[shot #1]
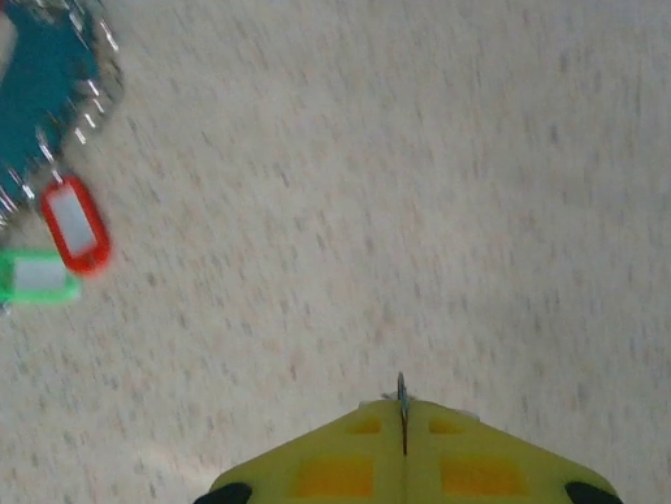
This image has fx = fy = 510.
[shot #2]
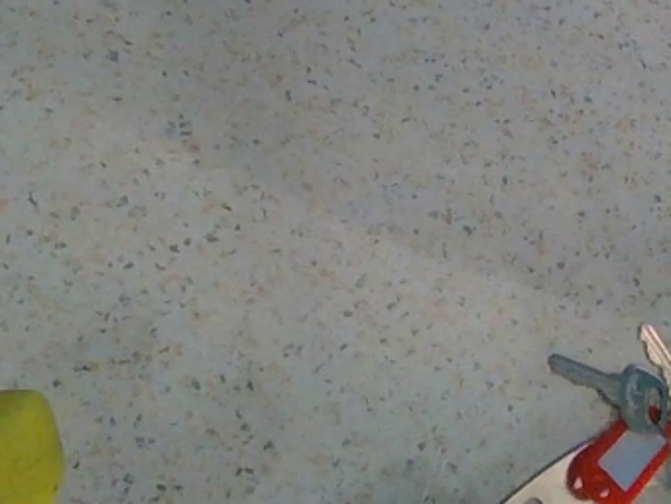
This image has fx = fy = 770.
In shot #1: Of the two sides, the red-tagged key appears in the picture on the left.
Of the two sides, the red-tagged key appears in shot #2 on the right.
